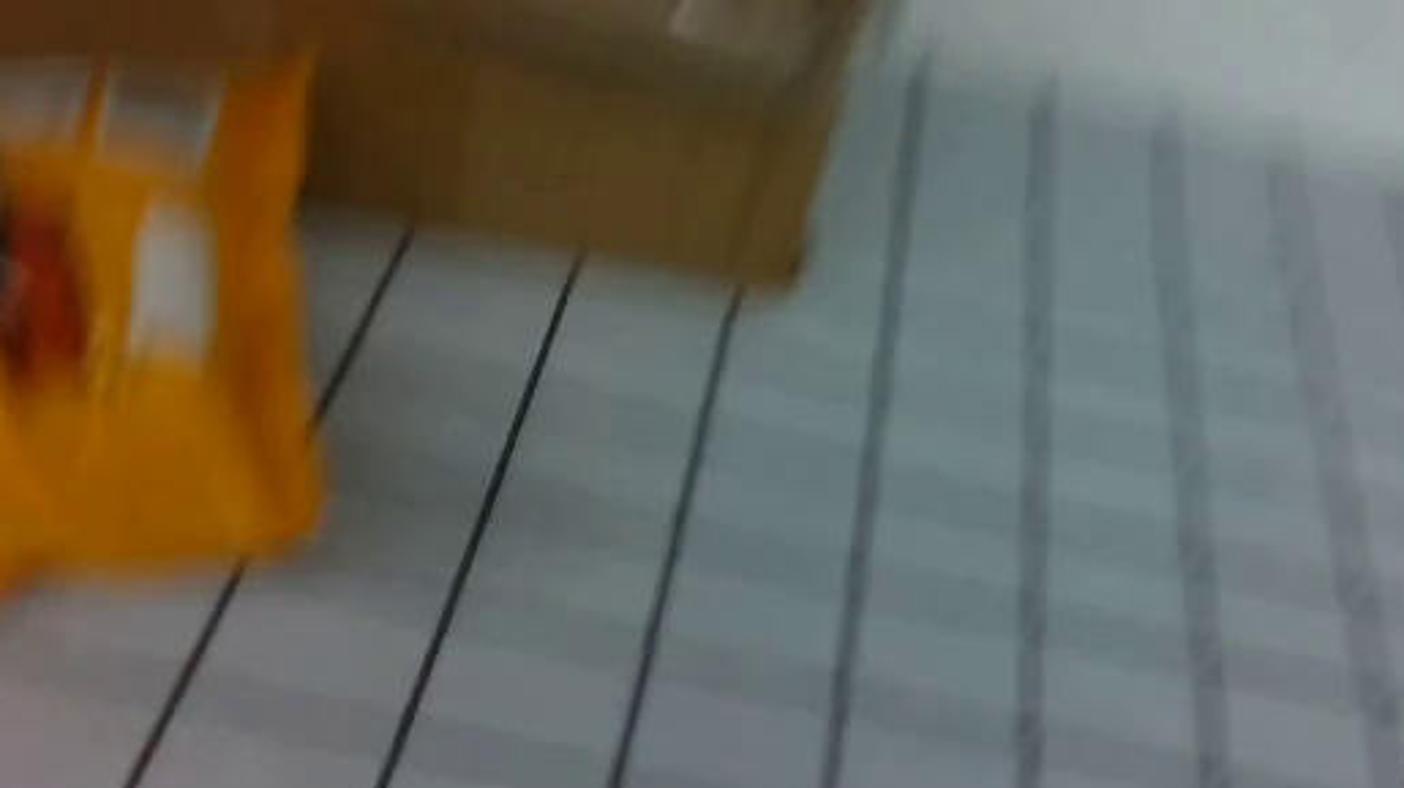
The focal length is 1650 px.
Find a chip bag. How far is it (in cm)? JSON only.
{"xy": [137, 366], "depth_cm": 31.1}
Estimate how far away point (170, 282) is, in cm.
32.4
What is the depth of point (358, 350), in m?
0.44
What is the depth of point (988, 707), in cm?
40.7
